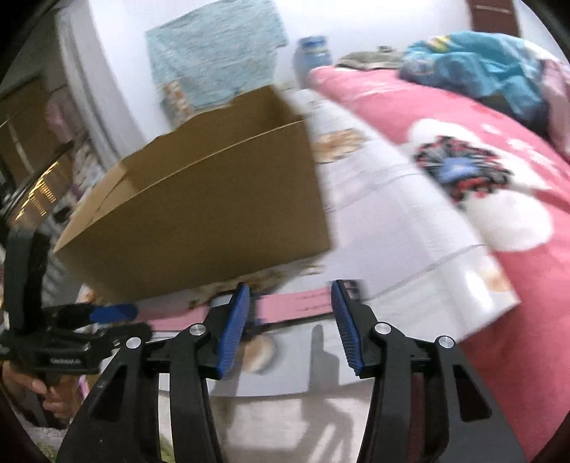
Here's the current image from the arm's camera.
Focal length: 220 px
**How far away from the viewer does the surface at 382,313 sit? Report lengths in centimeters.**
13.9 centimeters.

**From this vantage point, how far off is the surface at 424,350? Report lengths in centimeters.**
6.5 centimeters.

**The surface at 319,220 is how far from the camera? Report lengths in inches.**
6.4 inches.

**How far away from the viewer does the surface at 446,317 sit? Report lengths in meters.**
0.115 meters.

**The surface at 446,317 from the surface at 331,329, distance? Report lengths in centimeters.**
8.4 centimeters.

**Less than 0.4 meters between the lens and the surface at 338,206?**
Yes.

